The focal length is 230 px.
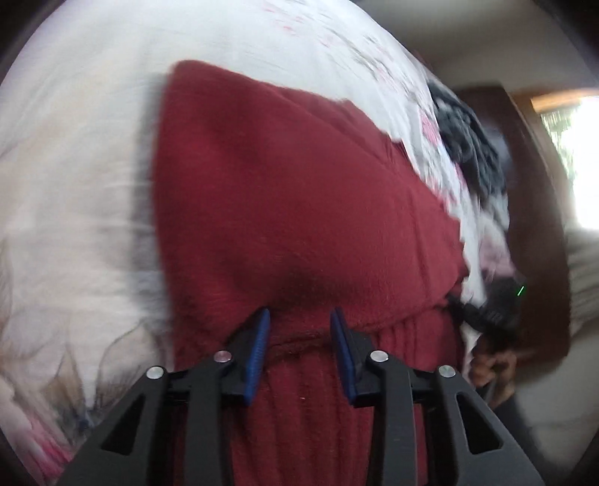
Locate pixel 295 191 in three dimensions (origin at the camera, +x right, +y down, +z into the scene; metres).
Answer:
(-0.002, -0.033, 0.119)

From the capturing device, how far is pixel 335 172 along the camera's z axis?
0.145 m

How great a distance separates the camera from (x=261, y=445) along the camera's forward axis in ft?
0.279

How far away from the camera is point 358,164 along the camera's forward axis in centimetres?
16.8

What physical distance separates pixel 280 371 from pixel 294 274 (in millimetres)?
53

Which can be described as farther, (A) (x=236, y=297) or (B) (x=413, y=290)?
(B) (x=413, y=290)

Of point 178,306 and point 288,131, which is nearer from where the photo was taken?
point 178,306

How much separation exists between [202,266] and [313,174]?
8.3cm

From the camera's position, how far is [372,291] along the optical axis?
150mm

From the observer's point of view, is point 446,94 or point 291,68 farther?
point 446,94

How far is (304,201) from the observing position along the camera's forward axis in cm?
12.2

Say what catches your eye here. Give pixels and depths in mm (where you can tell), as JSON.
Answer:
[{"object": "pink garment", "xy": [494, 254], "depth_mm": 600}, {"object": "floral bedspread", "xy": [74, 157]}, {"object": "dark red knit sweater", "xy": [300, 187], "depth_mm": 122}]

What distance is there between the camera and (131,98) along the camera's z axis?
0.083 m

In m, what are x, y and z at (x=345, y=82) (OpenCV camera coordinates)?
(0.066, -0.248, 0.261)

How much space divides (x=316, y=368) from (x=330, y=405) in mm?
30

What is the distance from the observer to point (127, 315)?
2.80 inches

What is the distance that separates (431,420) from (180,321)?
10.1cm

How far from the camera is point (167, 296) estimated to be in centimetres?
8.6
